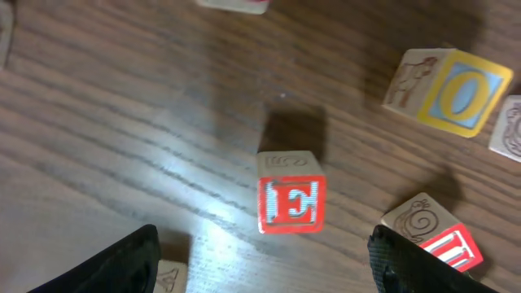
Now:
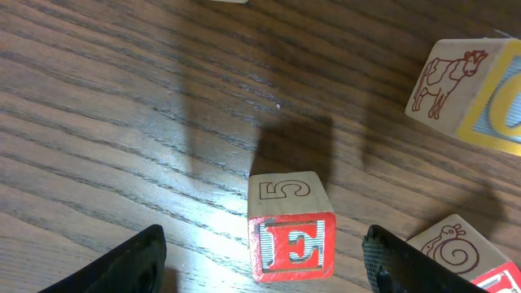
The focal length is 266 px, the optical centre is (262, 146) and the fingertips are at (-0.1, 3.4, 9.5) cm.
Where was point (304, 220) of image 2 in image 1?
[302, 181]
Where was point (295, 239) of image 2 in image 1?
[294, 197]
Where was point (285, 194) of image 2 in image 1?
[286, 164]
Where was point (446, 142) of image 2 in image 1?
[415, 131]
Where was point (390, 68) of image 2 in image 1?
[371, 70]
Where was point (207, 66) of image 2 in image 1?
[230, 61]
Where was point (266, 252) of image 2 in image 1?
[270, 208]
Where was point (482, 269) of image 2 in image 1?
[439, 230]
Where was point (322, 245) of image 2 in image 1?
[315, 203]
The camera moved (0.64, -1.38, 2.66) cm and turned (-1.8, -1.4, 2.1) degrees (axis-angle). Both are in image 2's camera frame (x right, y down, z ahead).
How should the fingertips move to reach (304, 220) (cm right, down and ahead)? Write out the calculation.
In image 1: (302, 181)
Lens distortion: small
Without the rotation = (302, 181) rotated by (1.8, 1.4, -2.1) degrees = (310, 171)
Shift in y = 171 - 220 = -49 px
Pixels from centre = 171 - 146 = 25 px
Depth = (focal length * move down - pixels from centre * move ahead) / shift = (266 * (-1.38) - 25 * 2.66) / (-49) = (-367.08 - 66.5) / (-49) = -433.58 / (-49) = 8.8 cm
Right of the camera = (x - centre x) * depth / focal length = (304 - 262) * 8.8 / 266 = 1.4 cm
Down from the camera = (y - centre y) * depth / focal length = (220 - 146) * 8.8 / 266 = 2.4 cm
From the fingertips = (right, down, depth) - fingertips = (1.4, 2.4, 8.8) - (-0.1, 3.4, 9.5) = (1.5, -1.0, -0.7) cm
Is that point where the fingertips would close? maybe
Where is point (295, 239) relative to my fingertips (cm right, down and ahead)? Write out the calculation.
In image 1: (294, 197)
Lens distortion: small
Without the rotation = (294, 197) rotated by (1.8, 1.4, -2.1) degrees = (302, 187)
Shift in y = 187 - 239 = -52 px
Pixels from centre = 187 - 146 = 41 px
Depth = (focal length * move down - pixels from centre * move ahead) / shift = (266 * (-1.38) - 41 * 2.66) / (-52) = (-367.08 - 109.06) / (-52) = -476.14 / (-52) = 9.2 cm
Right of the camera = (x - centre x) * depth / focal length = (295 - 262) * 9.2 / 266 = 1.1 cm
Down from the camera = (y - centre y) * depth / focal length = (239 - 146) * 9.2 / 266 = 3.2 cm
From the fingertips = (right, down, depth) - fingertips = (1.1, 3.2, 9.2) - (-0.1, 3.4, 9.5) = (1.2, -0.2, -0.3) cm
Is that point where the fingertips would close? yes
